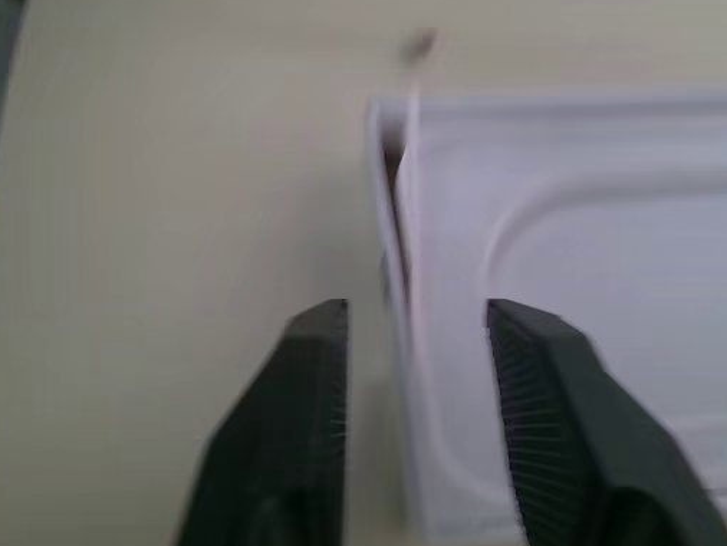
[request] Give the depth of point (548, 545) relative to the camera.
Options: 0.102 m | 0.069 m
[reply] 0.069 m
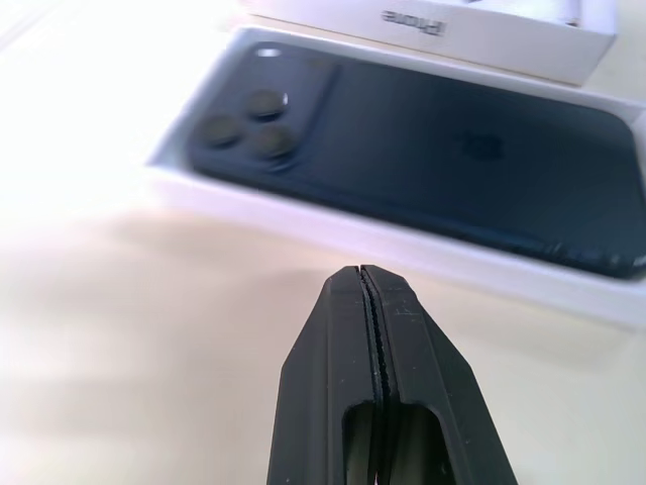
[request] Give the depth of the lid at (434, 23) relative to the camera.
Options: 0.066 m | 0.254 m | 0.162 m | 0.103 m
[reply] 0.162 m
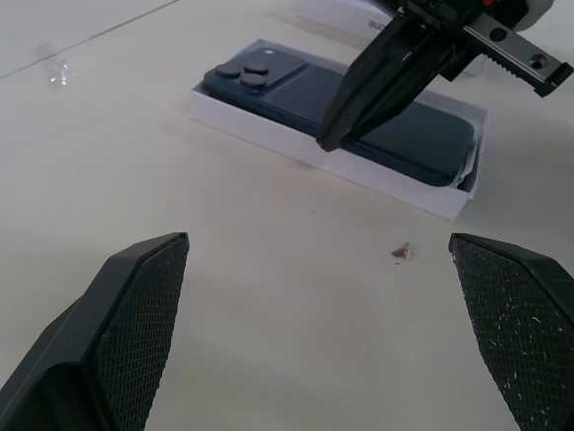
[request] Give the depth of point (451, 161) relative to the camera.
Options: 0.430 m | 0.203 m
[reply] 0.203 m
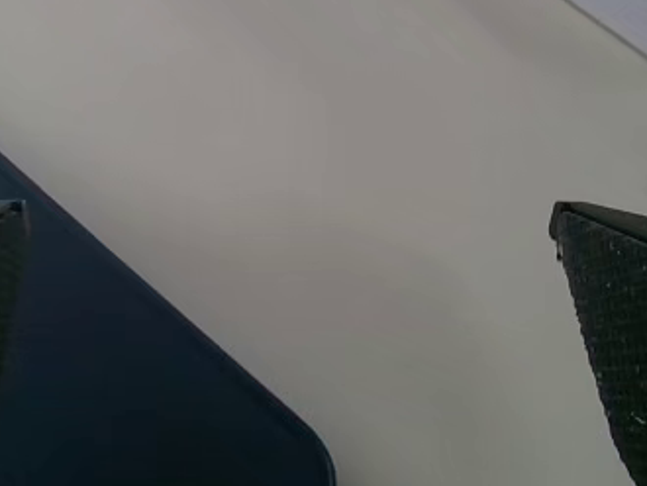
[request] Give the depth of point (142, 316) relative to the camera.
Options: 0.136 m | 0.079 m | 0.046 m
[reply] 0.136 m
